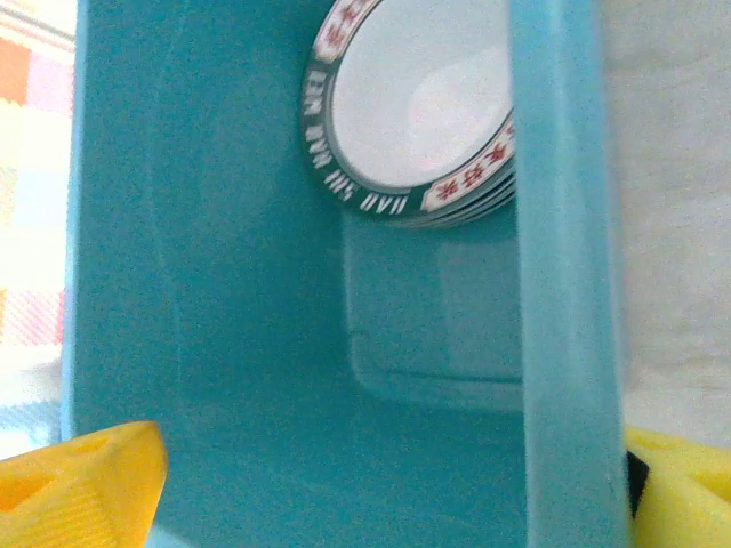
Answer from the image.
what's the real distance the stacked plates at (417, 103) to the spot at (406, 332)
In mm, please. -> 145mm
Tell me the distance from the camera to the stacked plates at (417, 103). In mm, please. -> 274mm
What's the depth to the spot at (513, 368)? In mm, please. -> 252mm
Distance of the spot at (451, 292) from the lens? In mm, please. -> 278mm
